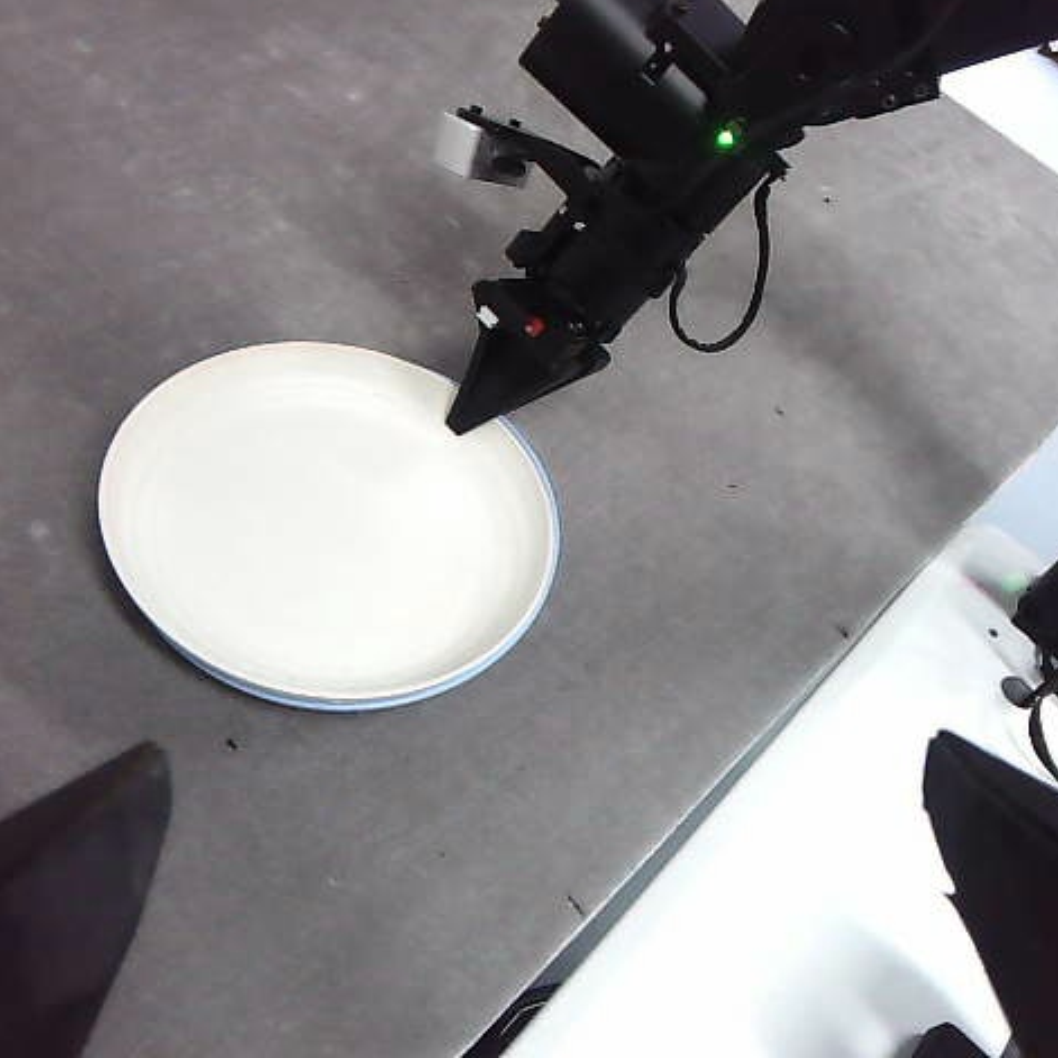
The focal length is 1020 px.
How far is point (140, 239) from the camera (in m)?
0.59
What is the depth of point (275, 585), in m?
0.47
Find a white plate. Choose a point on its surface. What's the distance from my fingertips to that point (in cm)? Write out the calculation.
Where the fingertips would meet: at (559, 764), depth ≈ 12.3 cm
White plate: at (342, 553), depth ≈ 49.4 cm
Ahead = object depth - fingertip depth = 49.4 - 12.3 = 37.1 cm
Right of the fingertips ≈ -10.2 cm
Down from the fingertips ≈ -1.3 cm
Total distance = √(ahead² + right² + down²) = √(37.1² + (-10.2)² + (-1.3)²) = 38.5 cm
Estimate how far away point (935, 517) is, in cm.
63.1
